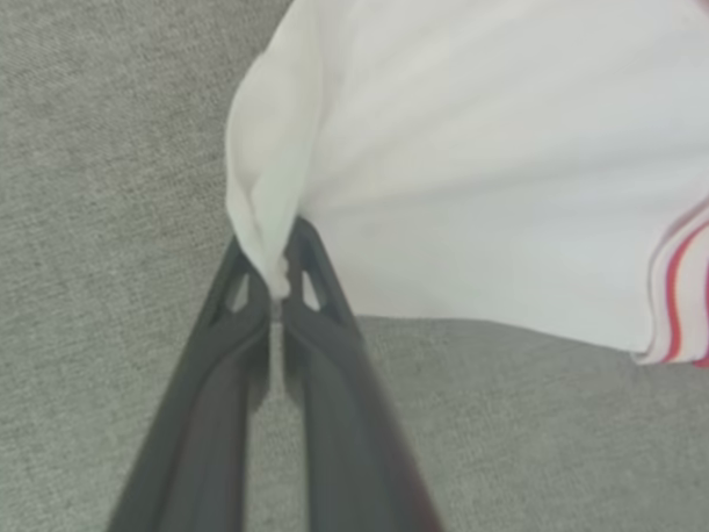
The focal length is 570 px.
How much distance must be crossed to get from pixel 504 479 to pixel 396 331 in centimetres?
5.4

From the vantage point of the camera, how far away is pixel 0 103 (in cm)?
13.4

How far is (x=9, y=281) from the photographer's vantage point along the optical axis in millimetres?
142

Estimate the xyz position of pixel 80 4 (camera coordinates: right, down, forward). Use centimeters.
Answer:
(-7.0, -6.7, 13.2)

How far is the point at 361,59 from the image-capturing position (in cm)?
14.2

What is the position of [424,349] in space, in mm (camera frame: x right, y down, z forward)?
(18, 22, 158)

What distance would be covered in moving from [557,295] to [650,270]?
27 mm

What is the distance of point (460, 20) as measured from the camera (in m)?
0.145

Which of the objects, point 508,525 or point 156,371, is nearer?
point 156,371

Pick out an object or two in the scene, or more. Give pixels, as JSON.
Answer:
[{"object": "cloth", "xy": [269, 259]}]

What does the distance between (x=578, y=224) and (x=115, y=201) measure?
0.409 ft

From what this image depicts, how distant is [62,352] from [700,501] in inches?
7.45

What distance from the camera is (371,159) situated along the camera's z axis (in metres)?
0.147

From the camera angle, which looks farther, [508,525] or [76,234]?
[508,525]

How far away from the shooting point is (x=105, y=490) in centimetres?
15.6

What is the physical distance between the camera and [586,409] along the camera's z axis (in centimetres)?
16.9

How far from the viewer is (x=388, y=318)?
0.157 m
